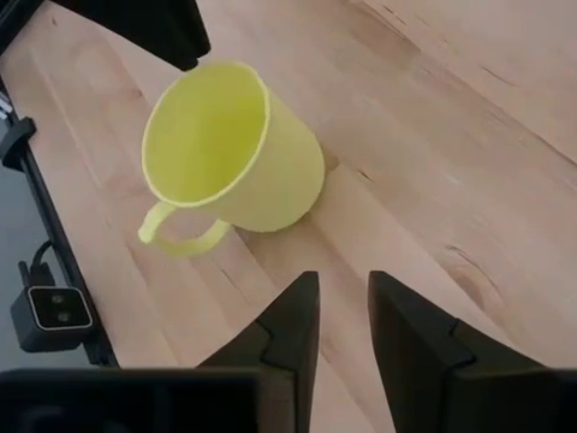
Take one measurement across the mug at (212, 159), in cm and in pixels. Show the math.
True span ≈ 11.2 cm
Edge pixels: (142, 156), (323, 164)
Span in pixels = √((323 - 142)² + (164 - 156)²) = 181 px
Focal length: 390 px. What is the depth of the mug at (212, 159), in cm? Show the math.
Depth = focal length · true span / span in pixels = 390 · 11.2 / 181 = 24.1 cm
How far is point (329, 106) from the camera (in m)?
0.285
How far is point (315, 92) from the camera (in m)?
0.294
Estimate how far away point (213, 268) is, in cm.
29.2
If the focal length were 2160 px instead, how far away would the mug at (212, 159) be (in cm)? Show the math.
Depth = focal length · true span / span in pixels = 2160 · 11.2 / 181 = 133.7 cm
